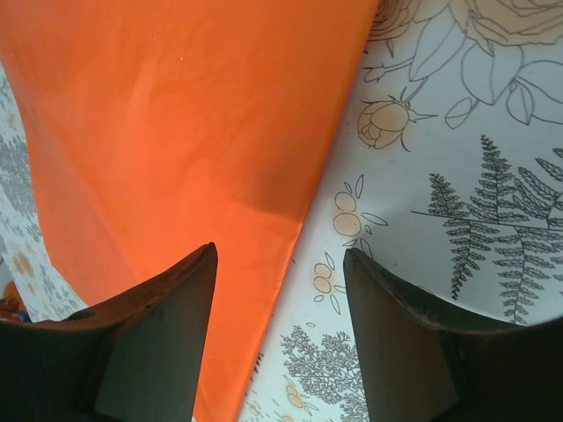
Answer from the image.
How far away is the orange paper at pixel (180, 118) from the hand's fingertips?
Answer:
Roughly 90 millimetres.
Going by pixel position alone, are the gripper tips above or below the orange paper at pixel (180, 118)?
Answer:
Below.
